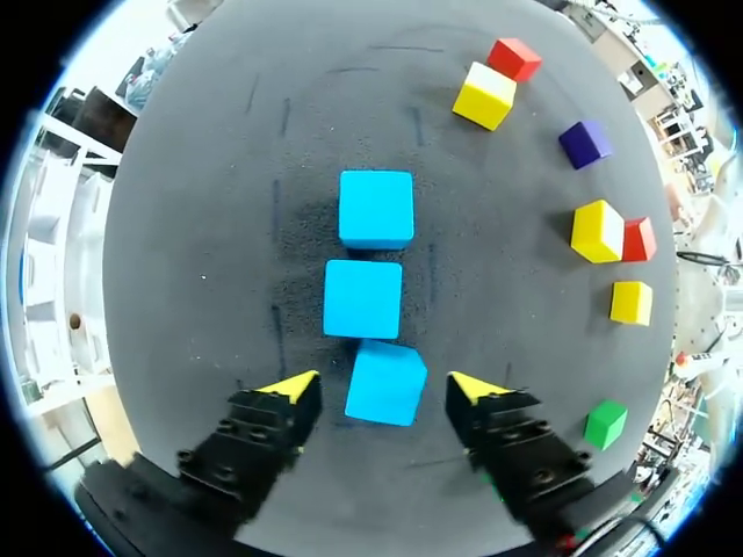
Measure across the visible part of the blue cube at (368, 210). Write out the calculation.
Actual size ~ 2.9 cm
Endpoints: (339, 210), (412, 210)
Size in pixels = 412 - 339 = 73 px
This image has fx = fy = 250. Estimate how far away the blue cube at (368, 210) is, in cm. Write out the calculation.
Depth = focal length * actual size / size in pixels = 250 * 2.9 / 73 = 9.9 cm
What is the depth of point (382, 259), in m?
0.125
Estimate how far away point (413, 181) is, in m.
0.125
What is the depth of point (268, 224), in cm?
12.2
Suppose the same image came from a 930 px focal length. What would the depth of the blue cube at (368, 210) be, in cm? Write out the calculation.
Depth = focal length * actual size / size in pixels = 930 * 2.9 / 73 = 36.9 cm
